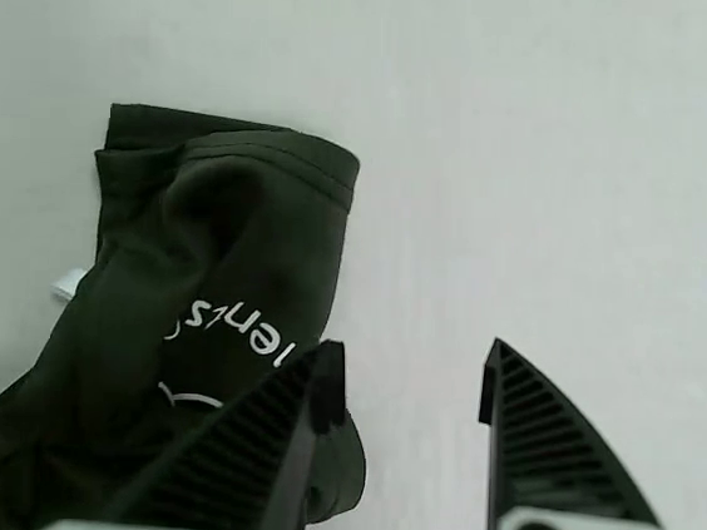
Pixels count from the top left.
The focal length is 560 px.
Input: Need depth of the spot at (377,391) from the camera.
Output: 236 millimetres
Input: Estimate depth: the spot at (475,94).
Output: 221 millimetres
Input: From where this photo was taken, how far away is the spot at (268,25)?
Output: 231 millimetres
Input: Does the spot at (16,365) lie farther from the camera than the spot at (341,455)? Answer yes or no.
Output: yes
